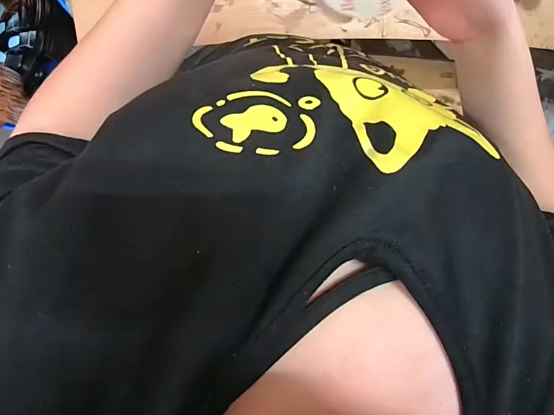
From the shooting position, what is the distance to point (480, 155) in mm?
203

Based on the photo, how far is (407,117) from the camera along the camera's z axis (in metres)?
0.20

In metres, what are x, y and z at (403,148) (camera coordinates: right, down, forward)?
(0.064, -0.027, 0.189)

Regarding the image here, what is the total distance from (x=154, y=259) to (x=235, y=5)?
51.4 cm

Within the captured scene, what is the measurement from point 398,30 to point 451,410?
59.8cm

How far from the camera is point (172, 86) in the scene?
20.9 cm

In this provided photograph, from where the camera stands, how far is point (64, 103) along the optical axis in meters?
0.25

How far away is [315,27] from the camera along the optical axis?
1.891 feet

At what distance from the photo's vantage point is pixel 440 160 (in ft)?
0.63

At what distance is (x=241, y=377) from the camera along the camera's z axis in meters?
0.14

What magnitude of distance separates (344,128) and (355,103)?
0.068 ft

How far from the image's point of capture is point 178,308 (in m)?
0.14

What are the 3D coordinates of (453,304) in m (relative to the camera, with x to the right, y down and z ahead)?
(0.087, 0.048, 0.172)

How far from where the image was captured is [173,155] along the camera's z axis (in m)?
0.17

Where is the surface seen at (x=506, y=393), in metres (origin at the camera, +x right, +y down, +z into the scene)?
(0.118, 0.094, 0.154)
